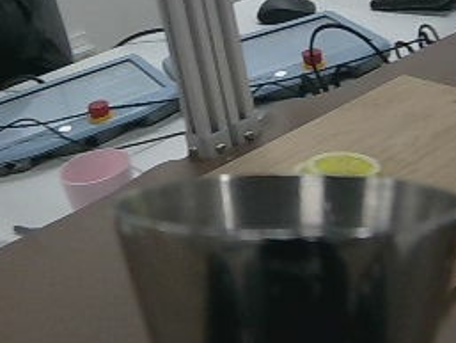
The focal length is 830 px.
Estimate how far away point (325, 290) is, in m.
0.12
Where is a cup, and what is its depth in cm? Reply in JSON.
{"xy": [290, 290], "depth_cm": 11.9}
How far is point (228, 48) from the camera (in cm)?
74.5
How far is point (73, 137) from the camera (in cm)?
106.7
